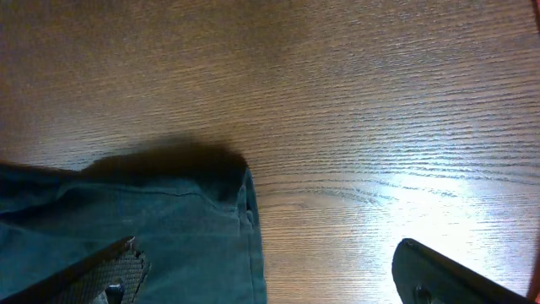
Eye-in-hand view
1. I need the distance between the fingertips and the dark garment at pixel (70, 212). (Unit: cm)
20.8 cm away.
